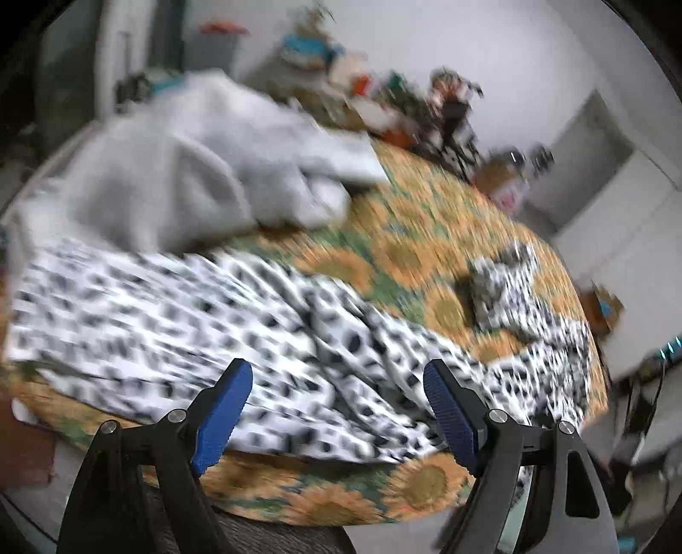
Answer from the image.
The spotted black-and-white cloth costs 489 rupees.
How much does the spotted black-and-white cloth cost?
The spotted black-and-white cloth costs 489 rupees.
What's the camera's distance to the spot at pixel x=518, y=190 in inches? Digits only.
90.8
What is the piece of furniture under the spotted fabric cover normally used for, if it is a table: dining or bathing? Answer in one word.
Dining
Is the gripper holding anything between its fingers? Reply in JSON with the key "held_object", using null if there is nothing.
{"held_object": null}
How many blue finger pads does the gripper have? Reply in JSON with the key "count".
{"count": 2}
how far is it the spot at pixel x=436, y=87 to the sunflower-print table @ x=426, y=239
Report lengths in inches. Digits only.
72.7
